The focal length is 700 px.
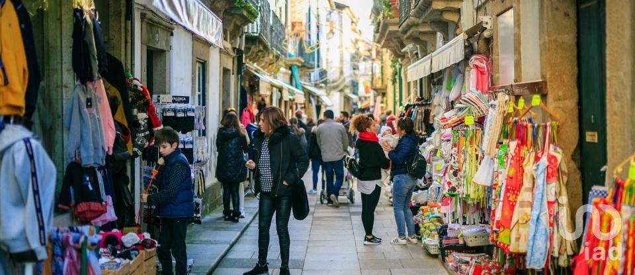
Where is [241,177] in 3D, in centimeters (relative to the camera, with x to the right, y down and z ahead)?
(-127, 66, 1180)

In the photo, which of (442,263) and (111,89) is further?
(442,263)

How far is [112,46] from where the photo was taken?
828 centimetres

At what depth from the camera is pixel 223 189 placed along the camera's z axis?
1194cm

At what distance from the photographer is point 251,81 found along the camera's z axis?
20.9 metres

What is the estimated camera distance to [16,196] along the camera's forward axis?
425 cm

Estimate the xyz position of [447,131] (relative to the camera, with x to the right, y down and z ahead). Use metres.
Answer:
(1.70, -0.08, 9.23)

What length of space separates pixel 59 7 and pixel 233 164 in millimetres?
5963

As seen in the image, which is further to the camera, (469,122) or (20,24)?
(469,122)

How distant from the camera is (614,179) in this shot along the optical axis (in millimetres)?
4832

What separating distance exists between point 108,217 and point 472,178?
3962 mm

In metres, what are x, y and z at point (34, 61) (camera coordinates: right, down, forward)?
(-1.88, -0.51, 4.70)

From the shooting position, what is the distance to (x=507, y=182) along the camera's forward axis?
20.9 feet

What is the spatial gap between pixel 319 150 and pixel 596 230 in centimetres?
1026

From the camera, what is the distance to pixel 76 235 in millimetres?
4906

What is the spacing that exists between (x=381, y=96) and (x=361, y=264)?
3381 centimetres

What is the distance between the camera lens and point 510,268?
22.4ft

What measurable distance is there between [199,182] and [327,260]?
2.14m

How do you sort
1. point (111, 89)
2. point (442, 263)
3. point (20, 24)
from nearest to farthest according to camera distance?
point (20, 24) → point (111, 89) → point (442, 263)

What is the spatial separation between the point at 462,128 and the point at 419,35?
8.08 m

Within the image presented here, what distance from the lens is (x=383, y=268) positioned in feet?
28.5

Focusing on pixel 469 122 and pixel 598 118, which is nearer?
pixel 598 118

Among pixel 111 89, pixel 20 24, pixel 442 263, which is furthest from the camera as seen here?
pixel 442 263
